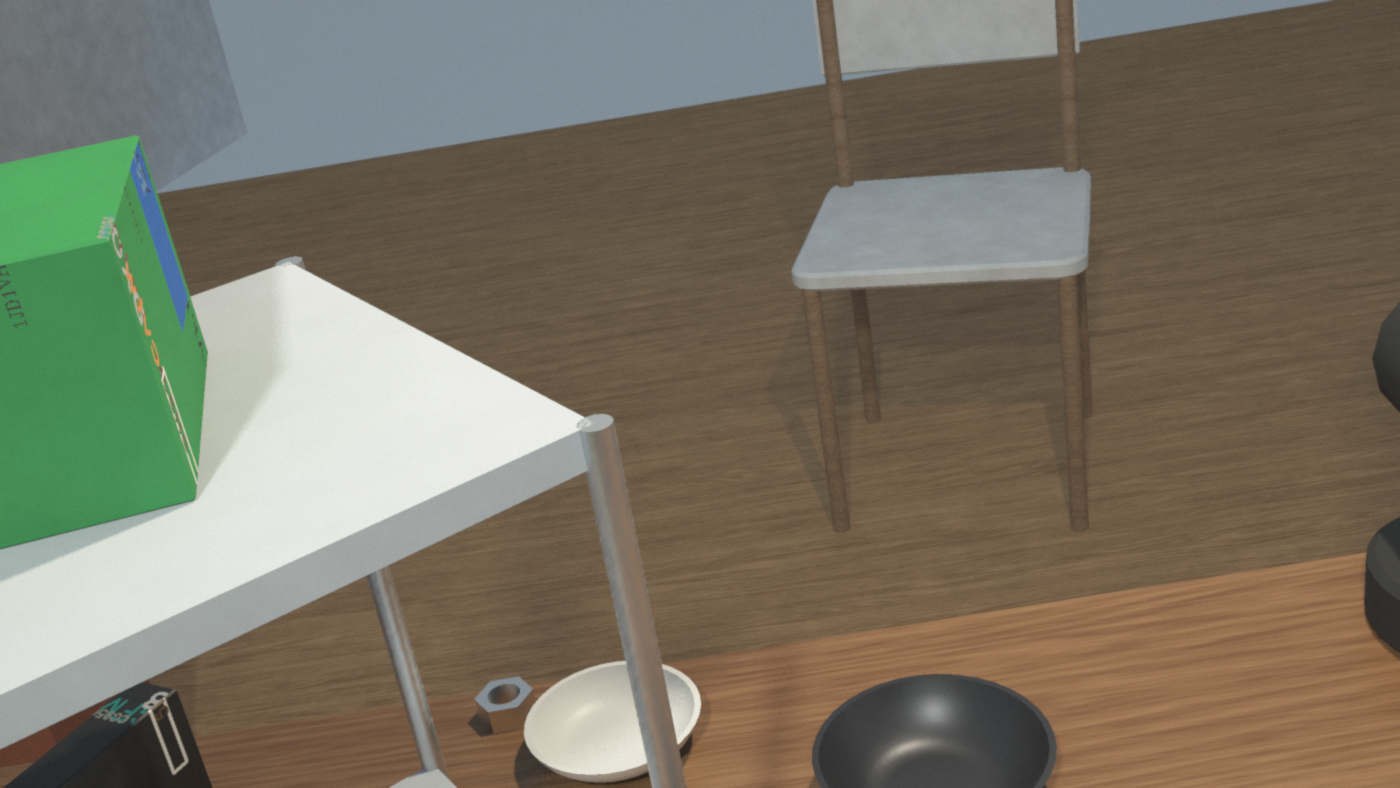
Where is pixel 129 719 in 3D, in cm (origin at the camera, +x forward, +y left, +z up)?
(69.5, 25.7, -14.7)

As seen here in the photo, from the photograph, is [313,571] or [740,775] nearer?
[313,571]

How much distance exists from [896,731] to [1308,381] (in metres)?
2.269

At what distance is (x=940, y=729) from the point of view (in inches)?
27.65

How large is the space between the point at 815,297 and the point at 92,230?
1.958 metres

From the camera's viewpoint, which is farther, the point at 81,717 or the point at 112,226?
the point at 81,717

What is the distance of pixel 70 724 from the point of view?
1820mm

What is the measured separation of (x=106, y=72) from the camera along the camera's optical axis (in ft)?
15.901

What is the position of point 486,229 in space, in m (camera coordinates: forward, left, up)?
(4.201, 0.582, 0.449)

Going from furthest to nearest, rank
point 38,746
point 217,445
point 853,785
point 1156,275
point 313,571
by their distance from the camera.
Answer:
point 1156,275, point 38,746, point 853,785, point 217,445, point 313,571

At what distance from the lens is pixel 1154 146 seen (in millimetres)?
3979

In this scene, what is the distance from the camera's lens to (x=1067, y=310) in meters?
2.251

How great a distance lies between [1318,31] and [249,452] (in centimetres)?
481.7

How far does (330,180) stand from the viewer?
4.876 m

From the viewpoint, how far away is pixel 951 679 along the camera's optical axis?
0.705 m

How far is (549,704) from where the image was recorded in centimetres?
75.2

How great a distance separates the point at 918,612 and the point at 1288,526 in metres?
0.585

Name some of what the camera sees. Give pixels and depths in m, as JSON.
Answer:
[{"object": "nut", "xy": [505, 704], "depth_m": 0.761}]
